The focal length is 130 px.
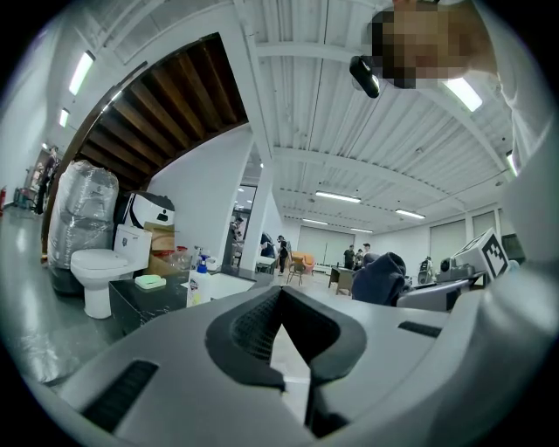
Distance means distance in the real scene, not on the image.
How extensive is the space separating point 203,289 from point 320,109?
6.958ft

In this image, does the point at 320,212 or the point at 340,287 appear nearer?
the point at 340,287

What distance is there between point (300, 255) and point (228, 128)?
4624 millimetres

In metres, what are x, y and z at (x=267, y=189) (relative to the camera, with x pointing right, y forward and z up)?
(-0.222, 2.466, 0.659)

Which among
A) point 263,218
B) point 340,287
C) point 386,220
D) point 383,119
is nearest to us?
point 383,119

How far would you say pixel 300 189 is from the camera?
3.912 metres

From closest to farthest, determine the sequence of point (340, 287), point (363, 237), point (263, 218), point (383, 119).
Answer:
point (383, 119) < point (263, 218) < point (340, 287) < point (363, 237)

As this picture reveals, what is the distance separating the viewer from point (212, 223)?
1.494 m

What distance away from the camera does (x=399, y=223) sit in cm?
400.5

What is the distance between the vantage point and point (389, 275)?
0.375 feet

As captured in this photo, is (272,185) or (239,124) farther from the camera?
(272,185)

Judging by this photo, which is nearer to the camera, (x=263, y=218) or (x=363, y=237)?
(x=263, y=218)

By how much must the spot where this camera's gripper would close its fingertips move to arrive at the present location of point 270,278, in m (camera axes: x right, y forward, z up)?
(-0.084, 0.961, -0.412)

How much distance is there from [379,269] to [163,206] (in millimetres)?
1828

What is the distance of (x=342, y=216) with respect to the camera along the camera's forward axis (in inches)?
187.35

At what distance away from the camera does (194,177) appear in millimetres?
1620

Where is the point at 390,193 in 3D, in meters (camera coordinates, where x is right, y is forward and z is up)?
(2.946, 2.837, 0.796)

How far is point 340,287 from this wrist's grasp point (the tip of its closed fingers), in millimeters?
4126

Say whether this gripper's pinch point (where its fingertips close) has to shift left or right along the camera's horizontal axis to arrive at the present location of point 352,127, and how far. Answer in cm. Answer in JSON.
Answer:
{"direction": "right", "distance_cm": 105.0}

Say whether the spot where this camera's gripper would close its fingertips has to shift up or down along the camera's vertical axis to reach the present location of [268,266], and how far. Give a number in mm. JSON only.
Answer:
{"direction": "down", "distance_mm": 908}

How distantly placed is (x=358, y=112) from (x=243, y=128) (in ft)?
5.469

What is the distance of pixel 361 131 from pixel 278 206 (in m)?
3.575

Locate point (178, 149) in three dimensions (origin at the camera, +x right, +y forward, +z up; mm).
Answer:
(-1526, 1561, 1121)

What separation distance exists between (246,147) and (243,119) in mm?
449

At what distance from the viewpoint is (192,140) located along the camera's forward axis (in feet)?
5.142

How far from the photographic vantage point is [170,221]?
134.6cm

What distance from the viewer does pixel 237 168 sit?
63.95 inches
